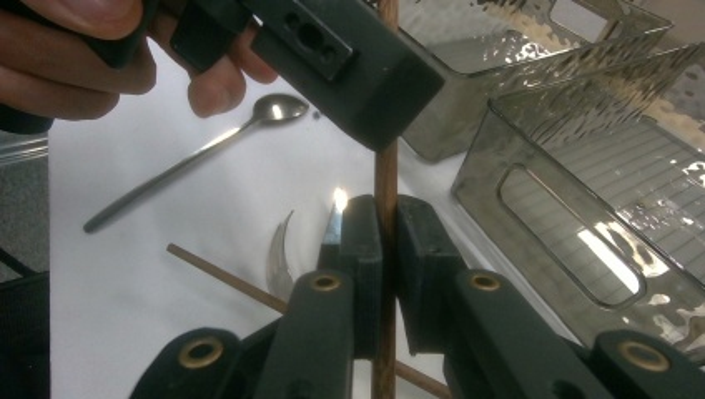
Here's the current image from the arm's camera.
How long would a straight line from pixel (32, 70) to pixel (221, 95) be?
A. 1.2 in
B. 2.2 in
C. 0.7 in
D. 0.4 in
B. 2.2 in
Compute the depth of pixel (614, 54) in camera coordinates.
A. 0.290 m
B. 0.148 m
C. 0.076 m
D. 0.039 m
A. 0.290 m
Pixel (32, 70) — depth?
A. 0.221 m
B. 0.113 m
B. 0.113 m
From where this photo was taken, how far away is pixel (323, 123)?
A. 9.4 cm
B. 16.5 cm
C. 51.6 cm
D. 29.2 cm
D. 29.2 cm
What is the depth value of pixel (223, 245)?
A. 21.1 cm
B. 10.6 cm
A. 21.1 cm
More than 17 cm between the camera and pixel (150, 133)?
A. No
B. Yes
B. Yes
